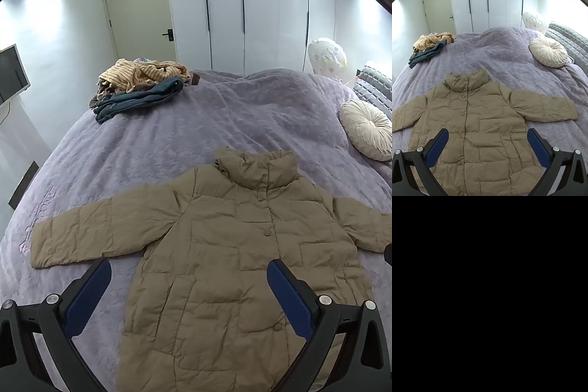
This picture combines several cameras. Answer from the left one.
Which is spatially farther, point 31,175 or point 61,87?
point 61,87

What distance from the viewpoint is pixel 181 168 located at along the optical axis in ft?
1.790

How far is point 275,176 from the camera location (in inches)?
18.34

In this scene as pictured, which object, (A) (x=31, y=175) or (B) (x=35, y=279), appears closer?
(B) (x=35, y=279)

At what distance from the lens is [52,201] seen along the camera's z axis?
468 millimetres

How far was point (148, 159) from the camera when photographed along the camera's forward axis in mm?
571

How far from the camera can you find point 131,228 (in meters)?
0.386

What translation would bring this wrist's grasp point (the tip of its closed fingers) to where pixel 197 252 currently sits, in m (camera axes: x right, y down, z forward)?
(0.008, 0.072, 0.235)

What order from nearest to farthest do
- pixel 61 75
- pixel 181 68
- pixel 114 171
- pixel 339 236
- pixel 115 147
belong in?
pixel 339 236 → pixel 114 171 → pixel 115 147 → pixel 181 68 → pixel 61 75

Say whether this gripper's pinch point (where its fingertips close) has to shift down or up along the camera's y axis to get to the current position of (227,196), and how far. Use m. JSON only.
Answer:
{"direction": "up", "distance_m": 0.043}

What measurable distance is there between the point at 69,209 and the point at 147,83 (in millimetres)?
757

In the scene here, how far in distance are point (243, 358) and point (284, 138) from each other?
2.186 feet

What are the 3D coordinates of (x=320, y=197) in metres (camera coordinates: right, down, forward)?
(0.348, 0.001, 0.437)

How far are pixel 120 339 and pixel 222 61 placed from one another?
2.379 meters

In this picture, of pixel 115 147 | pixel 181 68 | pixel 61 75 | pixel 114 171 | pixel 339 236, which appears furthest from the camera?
pixel 61 75

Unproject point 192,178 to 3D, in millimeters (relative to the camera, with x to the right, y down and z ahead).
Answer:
(-10, -43, 475)

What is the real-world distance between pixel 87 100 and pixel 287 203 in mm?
2178

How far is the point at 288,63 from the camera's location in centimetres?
158.7

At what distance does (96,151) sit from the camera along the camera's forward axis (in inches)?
23.67

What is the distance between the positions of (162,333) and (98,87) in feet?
8.048

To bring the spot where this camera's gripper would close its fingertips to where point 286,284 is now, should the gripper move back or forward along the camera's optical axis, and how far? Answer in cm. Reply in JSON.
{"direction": "back", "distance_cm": 4.6}

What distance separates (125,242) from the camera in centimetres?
36.9

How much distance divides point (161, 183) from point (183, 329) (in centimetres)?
37.0

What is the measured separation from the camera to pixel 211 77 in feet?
3.411

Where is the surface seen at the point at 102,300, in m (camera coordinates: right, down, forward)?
(-0.198, 0.220, 0.316)

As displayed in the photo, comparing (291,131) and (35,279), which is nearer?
(35,279)

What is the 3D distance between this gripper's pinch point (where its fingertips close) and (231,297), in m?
0.223
